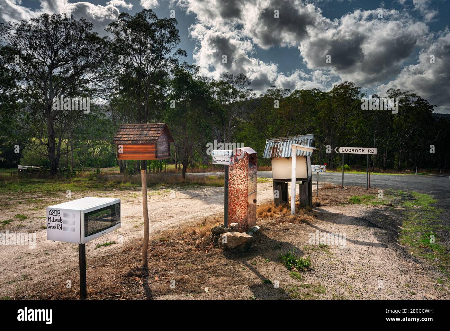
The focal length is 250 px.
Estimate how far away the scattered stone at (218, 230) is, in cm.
688.7
